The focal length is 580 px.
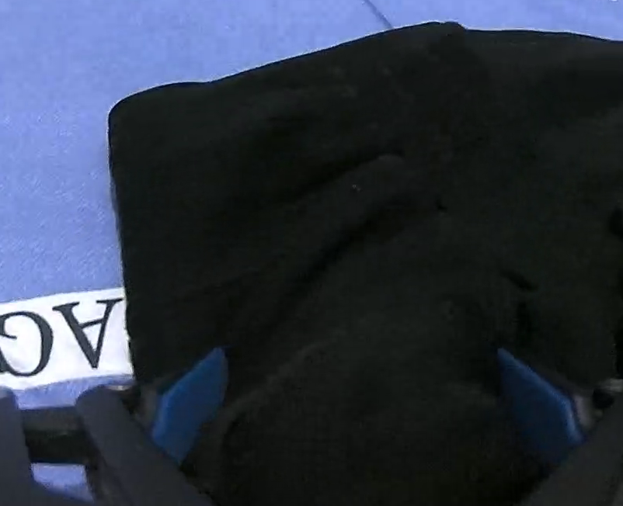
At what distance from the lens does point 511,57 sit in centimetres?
25.1

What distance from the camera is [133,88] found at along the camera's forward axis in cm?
27.2

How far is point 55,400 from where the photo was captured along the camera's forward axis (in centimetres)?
15.9

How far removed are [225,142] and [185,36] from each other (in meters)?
0.156

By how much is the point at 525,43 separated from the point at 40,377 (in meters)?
0.264

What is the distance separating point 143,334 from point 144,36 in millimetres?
214

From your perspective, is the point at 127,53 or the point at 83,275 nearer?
the point at 83,275

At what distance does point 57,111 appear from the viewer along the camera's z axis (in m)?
0.256

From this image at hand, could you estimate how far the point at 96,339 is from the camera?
6.90 inches

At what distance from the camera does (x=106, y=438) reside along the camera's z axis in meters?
0.084

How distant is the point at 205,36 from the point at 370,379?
0.793 feet

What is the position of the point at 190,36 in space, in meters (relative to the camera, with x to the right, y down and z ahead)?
(-0.071, -0.123, 0.312)

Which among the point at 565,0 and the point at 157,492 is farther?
the point at 565,0

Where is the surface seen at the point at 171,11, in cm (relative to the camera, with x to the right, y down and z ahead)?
(-9.1, -15.0, 33.5)

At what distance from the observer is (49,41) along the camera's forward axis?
0.304m

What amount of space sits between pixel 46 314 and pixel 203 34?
0.199 m

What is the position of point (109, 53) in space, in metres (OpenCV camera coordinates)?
(-0.114, -0.109, 0.296)

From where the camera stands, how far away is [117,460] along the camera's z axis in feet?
0.254

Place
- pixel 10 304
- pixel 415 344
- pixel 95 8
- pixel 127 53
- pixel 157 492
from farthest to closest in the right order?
pixel 95 8
pixel 127 53
pixel 10 304
pixel 415 344
pixel 157 492

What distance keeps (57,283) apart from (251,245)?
72mm

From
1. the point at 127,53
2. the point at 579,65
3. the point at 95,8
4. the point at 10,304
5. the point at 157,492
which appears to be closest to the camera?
the point at 157,492

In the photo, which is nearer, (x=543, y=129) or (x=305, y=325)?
(x=305, y=325)

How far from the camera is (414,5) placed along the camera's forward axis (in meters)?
0.350
